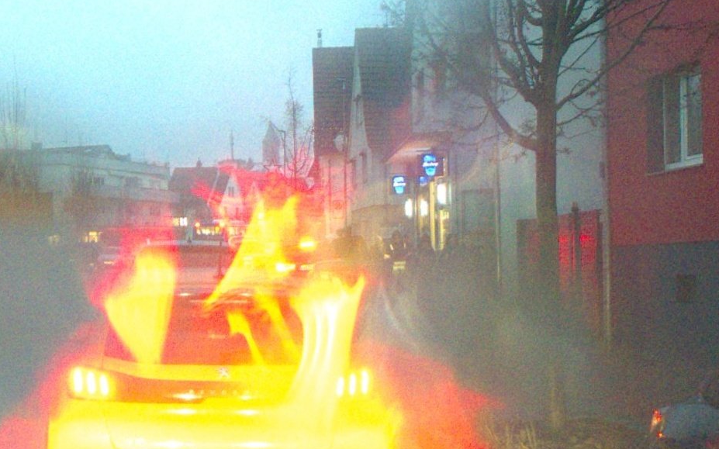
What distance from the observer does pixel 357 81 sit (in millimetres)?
54476

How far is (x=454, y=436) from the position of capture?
9.54 metres

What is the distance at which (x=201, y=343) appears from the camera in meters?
5.73

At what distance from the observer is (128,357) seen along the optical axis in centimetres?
569

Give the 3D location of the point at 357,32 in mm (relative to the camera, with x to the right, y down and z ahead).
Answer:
(-126, -7708, 53091)

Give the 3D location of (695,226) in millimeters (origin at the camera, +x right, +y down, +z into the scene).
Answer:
(4009, 37, 15610)

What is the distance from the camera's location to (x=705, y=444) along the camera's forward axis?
5.20 metres

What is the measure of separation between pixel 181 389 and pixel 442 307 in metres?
20.5

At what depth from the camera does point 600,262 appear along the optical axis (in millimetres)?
19297

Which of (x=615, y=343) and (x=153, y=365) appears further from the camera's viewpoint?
(x=615, y=343)

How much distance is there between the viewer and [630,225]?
58.3 ft

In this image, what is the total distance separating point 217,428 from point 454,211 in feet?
78.7

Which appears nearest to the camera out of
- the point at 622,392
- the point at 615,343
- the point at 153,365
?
the point at 153,365

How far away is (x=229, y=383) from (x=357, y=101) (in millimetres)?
49792

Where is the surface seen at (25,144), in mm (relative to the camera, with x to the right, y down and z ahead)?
(-11690, -2685, 42975)

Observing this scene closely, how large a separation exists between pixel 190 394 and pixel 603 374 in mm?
9721

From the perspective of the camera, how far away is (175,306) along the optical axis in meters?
5.99

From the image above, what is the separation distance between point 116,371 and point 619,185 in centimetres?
1333

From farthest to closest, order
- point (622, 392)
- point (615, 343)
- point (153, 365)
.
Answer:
point (615, 343), point (622, 392), point (153, 365)

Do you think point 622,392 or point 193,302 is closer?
point 193,302

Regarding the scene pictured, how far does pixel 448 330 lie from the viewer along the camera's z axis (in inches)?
867

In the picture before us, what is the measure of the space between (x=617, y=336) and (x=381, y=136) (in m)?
30.5
